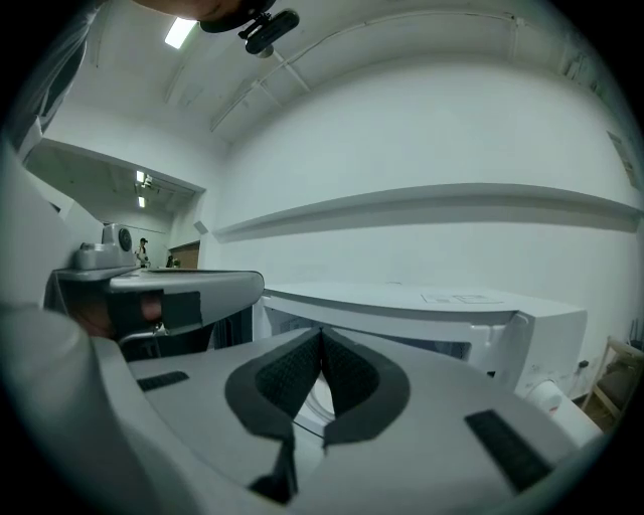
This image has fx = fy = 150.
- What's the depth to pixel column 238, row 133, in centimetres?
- 173.1 centimetres
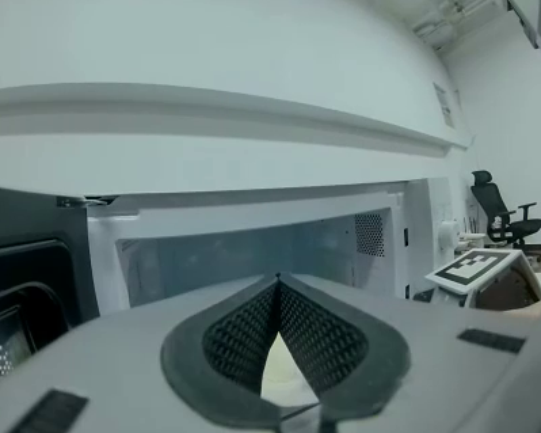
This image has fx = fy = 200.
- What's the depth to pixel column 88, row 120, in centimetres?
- 59.3 centimetres
